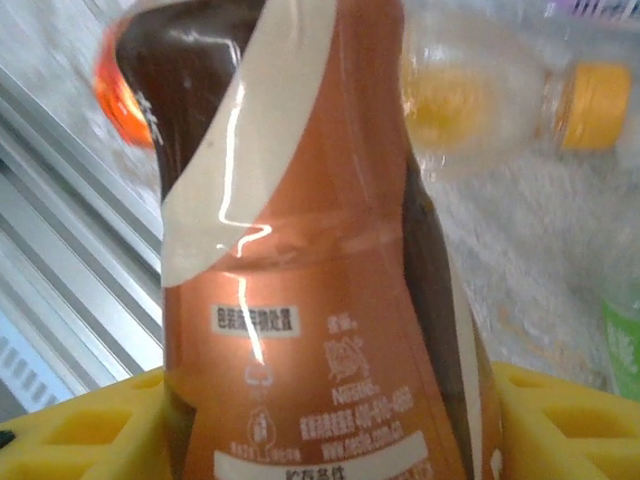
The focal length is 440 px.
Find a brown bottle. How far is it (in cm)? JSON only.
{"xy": [328, 363], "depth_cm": 5.4}
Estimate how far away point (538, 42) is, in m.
0.185
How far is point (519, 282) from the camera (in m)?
0.192
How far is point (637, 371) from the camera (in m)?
0.138
